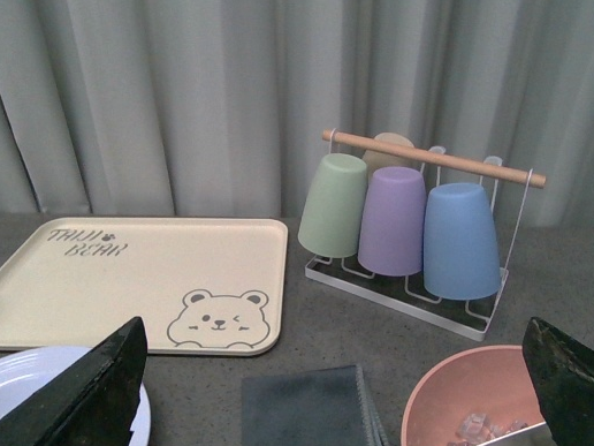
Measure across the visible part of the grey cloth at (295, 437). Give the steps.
Real size ≈ 12.2 cm
Edge pixels: (241, 444), (382, 428)
Size in pixels = sqrt((382 - 241)^2 + (444 - 428)^2) = 142 px
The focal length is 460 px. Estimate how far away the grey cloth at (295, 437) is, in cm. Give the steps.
Depth = focal length * real size / size in pixels = 460 * 12.2 / 142 = 39.5 cm
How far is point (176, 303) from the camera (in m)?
0.561
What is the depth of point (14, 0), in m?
0.579
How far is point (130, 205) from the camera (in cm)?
74.6
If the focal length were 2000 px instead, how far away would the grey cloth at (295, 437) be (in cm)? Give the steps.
Depth = focal length * real size / size in pixels = 2000 * 12.2 / 142 = 171.8 cm
